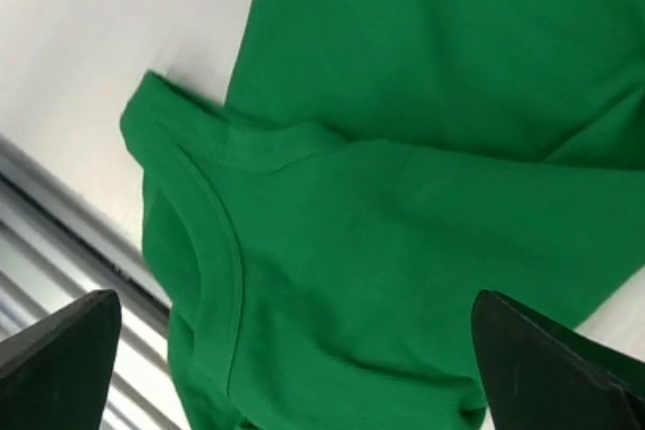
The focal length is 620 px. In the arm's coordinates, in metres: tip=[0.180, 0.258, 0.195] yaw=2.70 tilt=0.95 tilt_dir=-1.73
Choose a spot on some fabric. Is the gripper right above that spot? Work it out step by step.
Fabric: at (490, 84)
Spot straight below the gripper: (412, 275)
Offset right in the image ≈ 0.033 m
Offset up in the image ≈ 0.091 m
Image right, in the arm's axes = (cos(yaw), sin(yaw)) = (cos(2.70), sin(2.70)) = (-0.904, 0.427)
Image up, in the arm's axes = (-sin(yaw), cos(yaw)) = (-0.427, -0.904)
Move = offset right * image right + offset up * image up = 0.033 * (-0.904, 0.427) + 0.091 * (-0.427, -0.904) = (-0.069, -0.068) m
Goal = tip + move = (0.180, 0.258) + (-0.069, -0.068) = (0.111, 0.190) m
Length of the move = sqrt((-0.069)^2 + (-0.068)^2) = 0.097 m
Lined up (within 0.02 m)? 0.097 >= 0.02, so no
